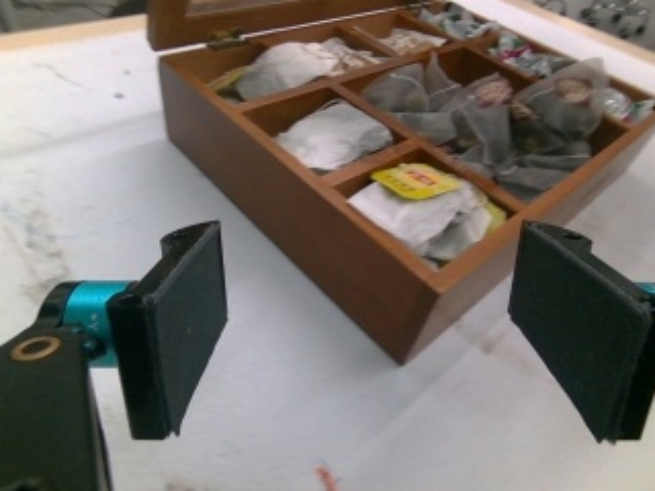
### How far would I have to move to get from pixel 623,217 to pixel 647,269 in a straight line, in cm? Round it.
The segment joining pixel 623,217 and pixel 647,269 has a length of 4 cm.

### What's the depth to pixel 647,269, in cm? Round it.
Judging by eye, pixel 647,269 is 25 cm from the camera.

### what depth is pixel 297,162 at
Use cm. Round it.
Judging by eye, pixel 297,162 is 19 cm from the camera.

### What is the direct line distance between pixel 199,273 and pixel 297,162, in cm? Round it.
Between pixel 199,273 and pixel 297,162, the distance is 10 cm.

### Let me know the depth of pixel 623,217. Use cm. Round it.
Pixel 623,217 sits 28 cm from the camera.

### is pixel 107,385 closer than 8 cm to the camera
nope

